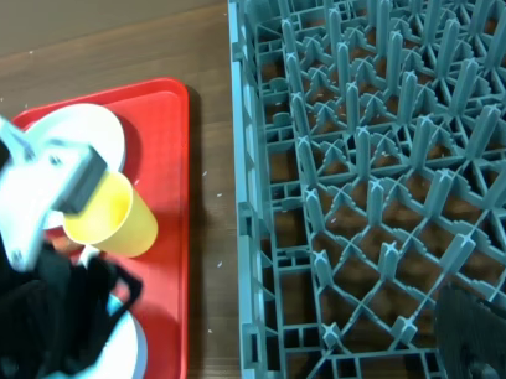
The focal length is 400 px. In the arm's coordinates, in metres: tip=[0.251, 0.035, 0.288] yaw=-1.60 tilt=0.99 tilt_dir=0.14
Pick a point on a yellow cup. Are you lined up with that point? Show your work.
Yellow cup: pixel (120, 240)
Where the gripper would land if lowered straight down: (325, 371)
Offset right in the picture ~ -0.182 m
Offset up in the picture ~ 0.110 m
Picture right, in the arm's axes = (cos(yaw), sin(yaw)) = (cos(-1.60), sin(-1.60)) = (-0.029, -1.000)
Picture up, in the arm's axes = (-sin(yaw), cos(yaw)) = (1.000, -0.029)
Move = offset right * picture right + offset up * picture up = -0.182 * (-0.029, -1.000) + 0.110 * (1.000, -0.029) = (0.115, 0.179) m
New position = tip + move = (0.251, 0.035) + (0.115, 0.179) = (0.366, 0.214) m
Length of the move = sqrt(0.115**2 + 0.179**2) = 0.213 m
Lined up (within 0.02 m)? 0.213 >= 0.02, so no
